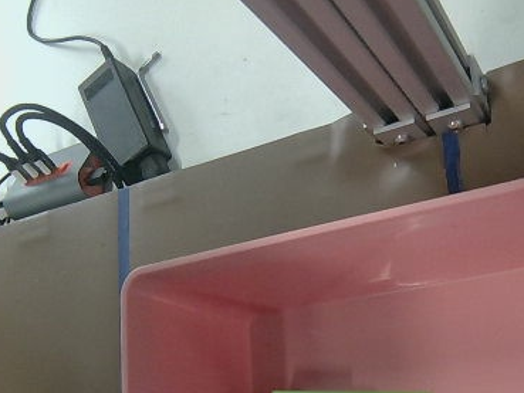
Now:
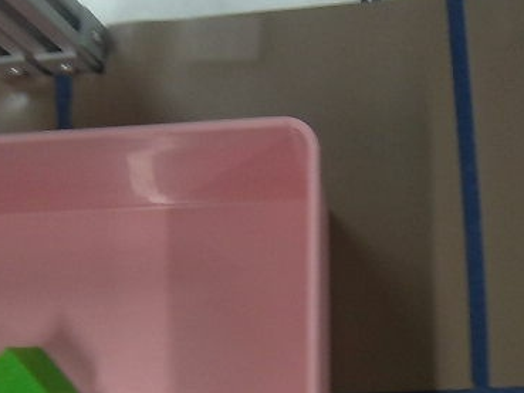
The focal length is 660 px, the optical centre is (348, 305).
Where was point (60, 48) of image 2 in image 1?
[453, 103]
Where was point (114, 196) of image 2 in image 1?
out of view
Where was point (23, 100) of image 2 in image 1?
[406, 169]
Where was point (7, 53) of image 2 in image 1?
[396, 118]
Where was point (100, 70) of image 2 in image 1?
[487, 121]
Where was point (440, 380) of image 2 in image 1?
out of view
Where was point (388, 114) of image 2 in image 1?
out of view
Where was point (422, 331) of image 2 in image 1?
out of view
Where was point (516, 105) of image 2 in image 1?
out of view
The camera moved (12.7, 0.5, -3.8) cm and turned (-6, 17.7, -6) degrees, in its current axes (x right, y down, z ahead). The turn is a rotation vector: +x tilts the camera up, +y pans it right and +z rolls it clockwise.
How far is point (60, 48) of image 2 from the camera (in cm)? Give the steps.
Same point in image 1: (453, 103)
Lens distortion: small
Corrected for the turn = (453, 103) rotated by (6, -17.7, 6) degrees = (273, 28)
Parallax in x = 273 - 60 = 213 px
Pixels from centre = 273 - 348 = -75 px
Depth = (focal length * move right - pixels from centre * move ahead) / parallax = (660 * 12.7 - (-75) * (-3.8)) / 213 = (8382 - 285) / 213 = 8097 / 213 = 38.0 cm
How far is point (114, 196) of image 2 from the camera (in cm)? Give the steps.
Same point in image 1: out of view, so can't triangulate
Estimated depth: about 37.3 cm
